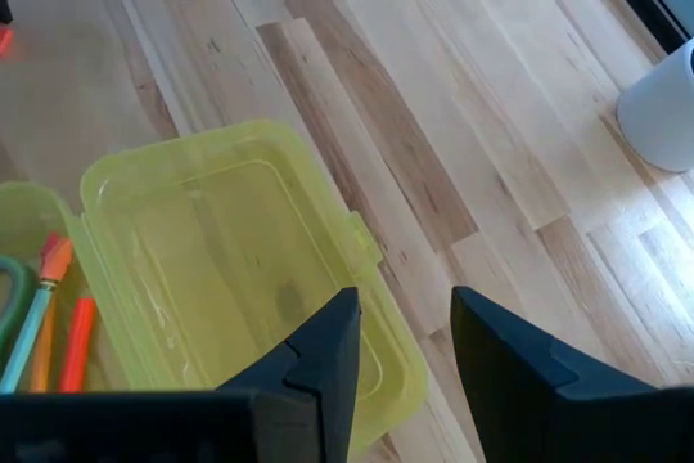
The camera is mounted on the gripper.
Which way in the image would the pencil at (46,278) need to slide to cover the potted spiky plant at (690,104), left or right? -> right
Coming at the orange-red marker at (77,341) from the side opposite the potted spiky plant at (690,104): is that the right or left in the camera image? -> left
If pixels are streamed from the bottom row upward, does the potted spiky plant at (690,104) arrive after the pencil at (46,278)? -> yes
